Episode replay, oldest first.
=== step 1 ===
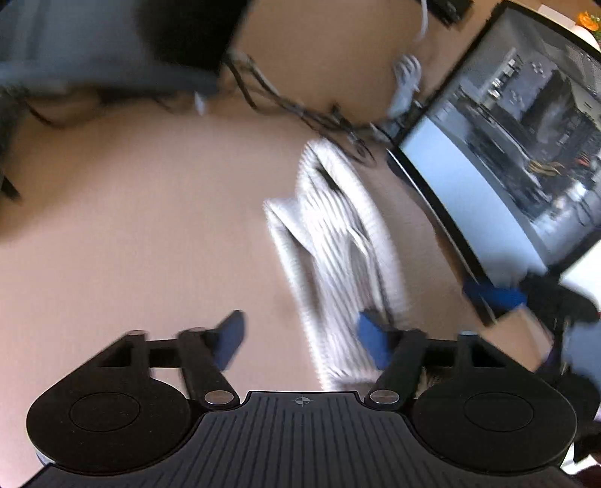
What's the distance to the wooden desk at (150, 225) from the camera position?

19.5 cm

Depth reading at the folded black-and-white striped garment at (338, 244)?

16.8 cm

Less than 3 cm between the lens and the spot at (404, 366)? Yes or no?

no

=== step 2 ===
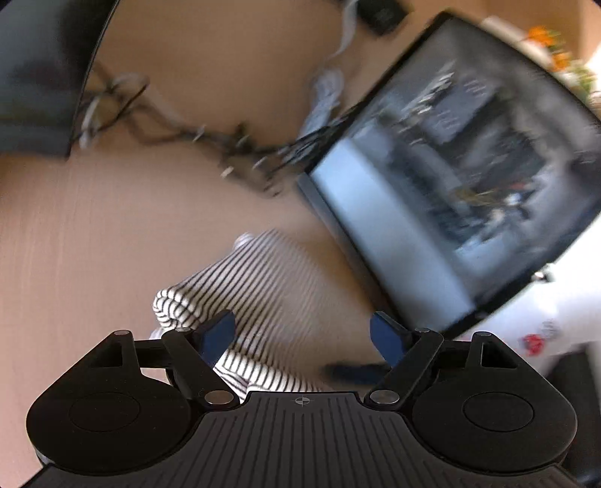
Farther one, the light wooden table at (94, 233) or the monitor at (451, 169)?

the monitor

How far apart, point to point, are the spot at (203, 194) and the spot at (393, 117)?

29.5 cm

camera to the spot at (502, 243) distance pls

26.9 cm

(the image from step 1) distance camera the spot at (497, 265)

31.3 cm

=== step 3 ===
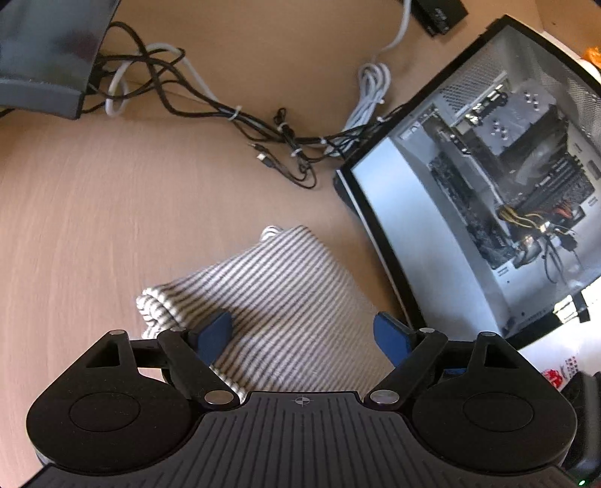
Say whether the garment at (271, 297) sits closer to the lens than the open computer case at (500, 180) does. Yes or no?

yes

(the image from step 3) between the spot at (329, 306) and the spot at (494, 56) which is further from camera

the spot at (494, 56)

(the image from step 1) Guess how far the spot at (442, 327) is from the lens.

28.5 cm

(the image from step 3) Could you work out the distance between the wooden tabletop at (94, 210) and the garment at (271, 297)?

15.0 cm

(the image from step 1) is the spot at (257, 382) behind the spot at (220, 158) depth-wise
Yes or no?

no

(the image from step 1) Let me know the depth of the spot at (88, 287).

14.4 cm

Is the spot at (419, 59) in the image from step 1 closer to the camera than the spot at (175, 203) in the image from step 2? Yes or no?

no

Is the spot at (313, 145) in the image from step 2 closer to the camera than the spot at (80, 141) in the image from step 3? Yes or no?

no

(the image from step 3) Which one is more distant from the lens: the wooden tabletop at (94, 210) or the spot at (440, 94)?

the spot at (440, 94)

